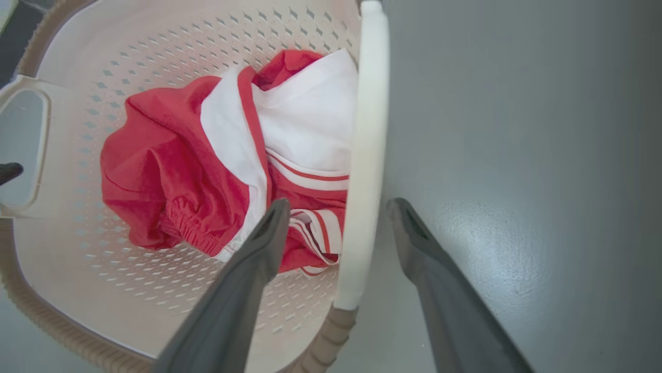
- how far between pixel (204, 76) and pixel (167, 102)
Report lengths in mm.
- 38 mm
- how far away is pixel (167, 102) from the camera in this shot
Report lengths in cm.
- 20.9 cm
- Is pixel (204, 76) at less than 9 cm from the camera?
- nope
